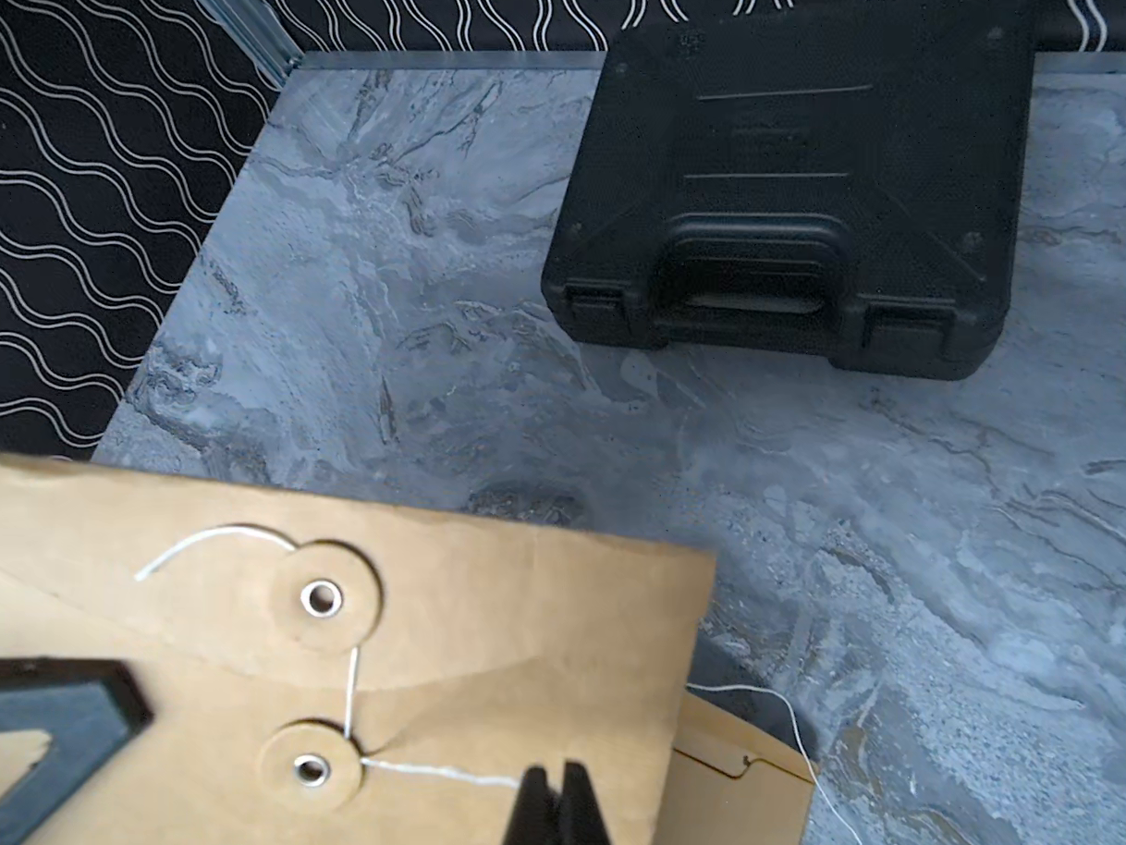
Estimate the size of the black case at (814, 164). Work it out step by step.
True span ≈ 23.1 cm
Edge pixels: (582, 142), (1020, 185)
Span in pixels = √((1020 - 582)² + (185 - 142)²) = 440 px
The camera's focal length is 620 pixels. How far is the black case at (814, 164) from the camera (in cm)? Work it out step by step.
Depth = focal length × true span / span in pixels = 620 × 23.1 / 440 = 32.5 cm
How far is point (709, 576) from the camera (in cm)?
13.9
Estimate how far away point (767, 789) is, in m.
0.30
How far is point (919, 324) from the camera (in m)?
0.29
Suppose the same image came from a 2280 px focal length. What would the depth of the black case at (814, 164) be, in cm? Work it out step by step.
Depth = focal length × true span / span in pixels = 2280 × 23.1 / 440 = 119.7 cm
